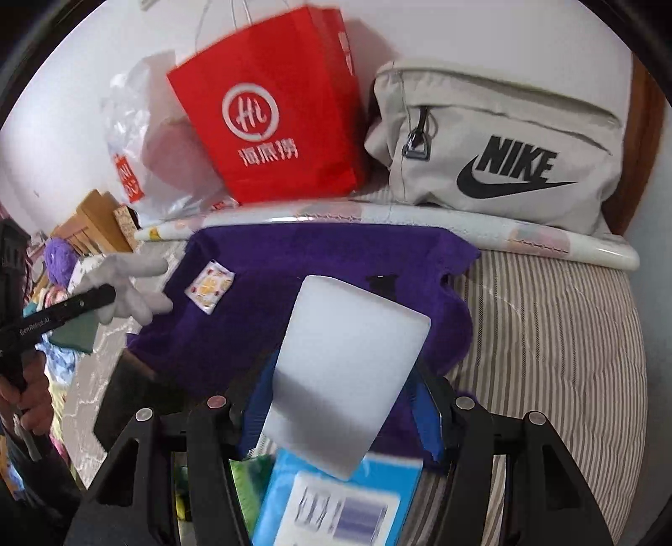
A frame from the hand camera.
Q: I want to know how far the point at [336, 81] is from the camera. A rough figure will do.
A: I'd say 23cm.
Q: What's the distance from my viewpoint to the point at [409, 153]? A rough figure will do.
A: Its depth is about 25cm.
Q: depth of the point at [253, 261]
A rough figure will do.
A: 31cm, roughly.
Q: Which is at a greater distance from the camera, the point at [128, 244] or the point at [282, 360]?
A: That's the point at [128, 244].
